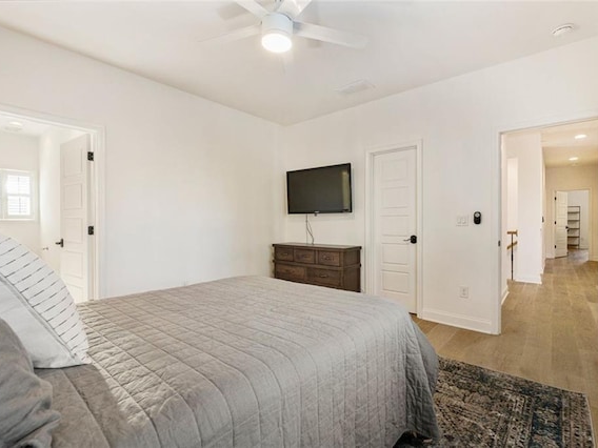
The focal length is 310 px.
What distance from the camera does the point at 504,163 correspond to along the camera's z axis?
453 cm

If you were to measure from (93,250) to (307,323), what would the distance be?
275 centimetres

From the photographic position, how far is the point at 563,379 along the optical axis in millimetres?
2242

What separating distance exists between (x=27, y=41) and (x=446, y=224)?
14.2 feet

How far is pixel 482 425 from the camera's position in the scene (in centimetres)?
176

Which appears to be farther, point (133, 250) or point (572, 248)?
point (572, 248)

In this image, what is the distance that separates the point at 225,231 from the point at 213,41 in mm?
2515

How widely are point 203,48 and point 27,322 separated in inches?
106

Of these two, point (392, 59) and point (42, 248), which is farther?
point (42, 248)

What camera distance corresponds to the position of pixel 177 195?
3.73 m

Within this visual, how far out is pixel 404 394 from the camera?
1556mm

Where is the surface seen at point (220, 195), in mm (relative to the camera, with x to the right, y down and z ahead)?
(-1062, -395, 4222)

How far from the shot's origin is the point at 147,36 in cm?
264

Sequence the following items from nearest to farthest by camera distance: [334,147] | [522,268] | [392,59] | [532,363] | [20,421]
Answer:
[20,421] < [532,363] < [392,59] < [334,147] < [522,268]

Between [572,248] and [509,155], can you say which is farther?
[572,248]

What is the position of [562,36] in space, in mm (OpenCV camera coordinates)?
(2230, -1589, 2576)

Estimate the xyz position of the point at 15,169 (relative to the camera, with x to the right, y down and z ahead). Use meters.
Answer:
(-4.49, -0.86, 4.98)

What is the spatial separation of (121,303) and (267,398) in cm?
126

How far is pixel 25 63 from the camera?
265 centimetres

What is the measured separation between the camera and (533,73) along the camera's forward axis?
289 centimetres

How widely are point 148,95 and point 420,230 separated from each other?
3454mm

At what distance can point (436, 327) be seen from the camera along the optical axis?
3.36 metres

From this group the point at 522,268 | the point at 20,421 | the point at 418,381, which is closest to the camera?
the point at 20,421
